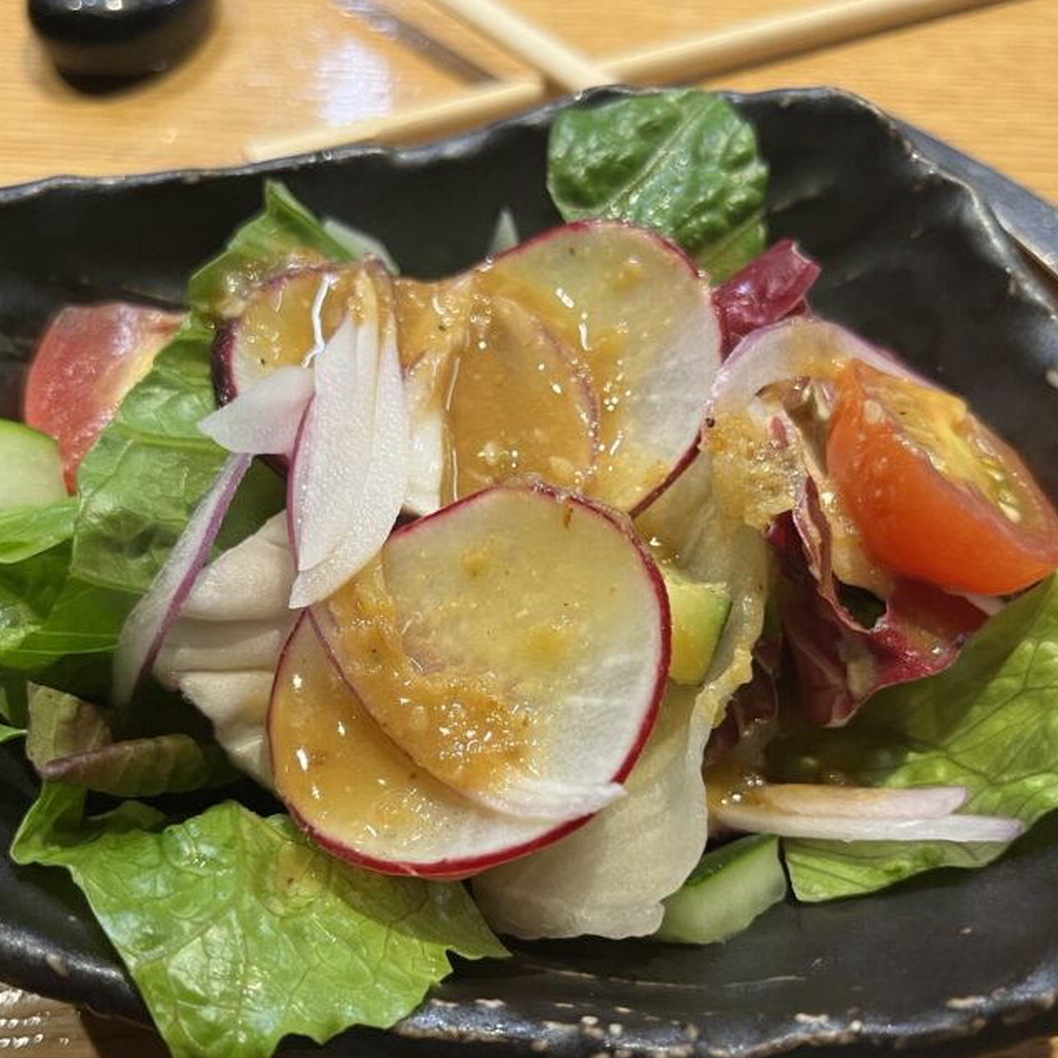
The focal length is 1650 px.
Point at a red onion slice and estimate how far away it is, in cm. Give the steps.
Position in the image: (350, 453)
Edges: (325, 596), (373, 283)
Size in the image = √((373 − 325)² + (596 − 283)²) = 317 px
True size ≈ 3.1 cm
Depth = focal length × true size ÷ size in the image = 1650 × 3.1 ÷ 317 = 16.1 cm
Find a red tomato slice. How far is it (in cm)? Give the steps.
Position in the image: (937, 488)
Edges: (837, 398), (1040, 579)
Size in the image = √((1040 − 837)² + (579 − 398)²) = 272 px
True size ≈ 2.8 cm
Depth = focal length × true size ÷ size in the image = 1650 × 2.8 ÷ 272 = 17.0 cm
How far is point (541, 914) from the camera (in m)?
0.159
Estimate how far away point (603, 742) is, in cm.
15.5
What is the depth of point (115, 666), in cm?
16.9
